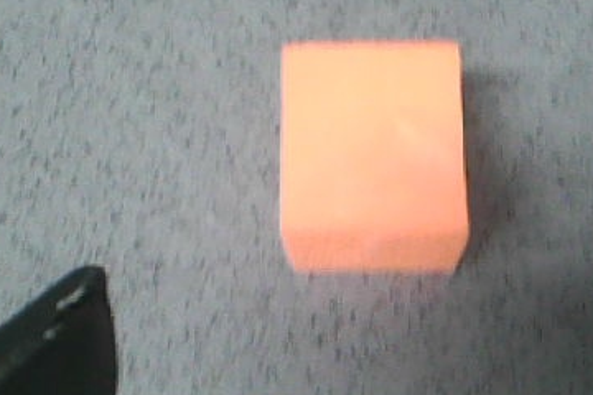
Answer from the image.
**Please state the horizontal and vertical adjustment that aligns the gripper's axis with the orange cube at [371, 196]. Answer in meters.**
Left: 0.003 meters, down: 0.045 meters.

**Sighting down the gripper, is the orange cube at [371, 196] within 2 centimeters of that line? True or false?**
False.

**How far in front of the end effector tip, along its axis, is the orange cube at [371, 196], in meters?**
Approximately 0.125 meters.

